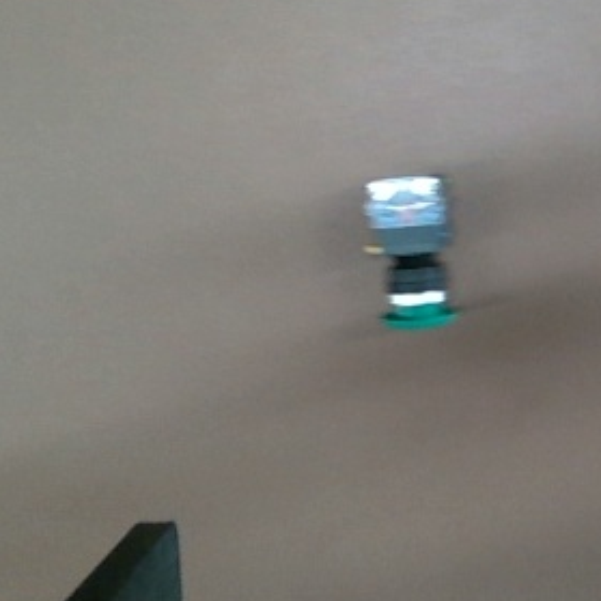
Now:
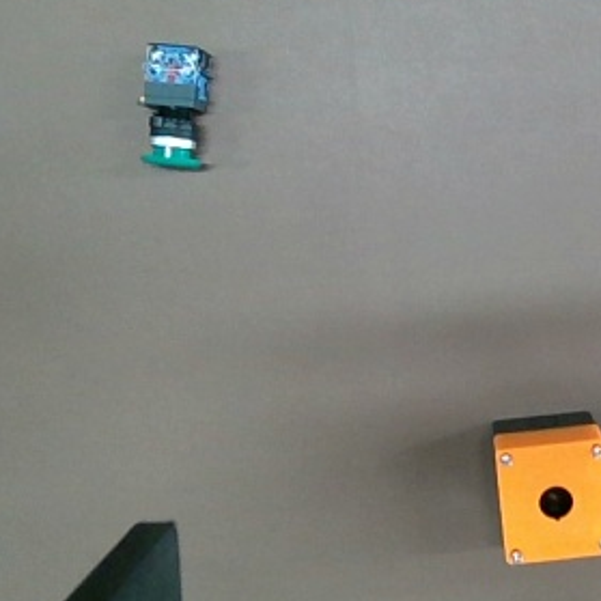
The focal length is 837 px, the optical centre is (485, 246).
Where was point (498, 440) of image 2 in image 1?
out of view
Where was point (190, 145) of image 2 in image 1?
[440, 296]
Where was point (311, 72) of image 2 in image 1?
[568, 173]
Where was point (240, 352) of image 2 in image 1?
[526, 519]
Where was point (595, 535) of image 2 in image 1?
out of view
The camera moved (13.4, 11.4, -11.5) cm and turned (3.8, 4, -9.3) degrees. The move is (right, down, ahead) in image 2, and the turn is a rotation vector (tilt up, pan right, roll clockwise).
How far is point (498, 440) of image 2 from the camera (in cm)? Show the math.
Match in image 1: out of view, so can't triangulate
Depth ≈ 55.2 cm
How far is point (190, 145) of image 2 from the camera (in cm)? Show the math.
Match in image 1: (440, 296)
Lens distortion: small
Corrected for the turn = (440, 296) rotated by (-3.8, -4, 9.3) degrees = (369, 339)
Parallax in y = 339 - 145 = 194 px
Pixels from centre = 339 - 246 = 93 px
Depth = (focal length * move down - pixels from centre * move ahead) / parallax = (837 * 11.4 - 93 * (-11.5)) / 194 = (9541.8 - (-1069.5)) / 194 = 10611.3 / 194 = 54.7 cm
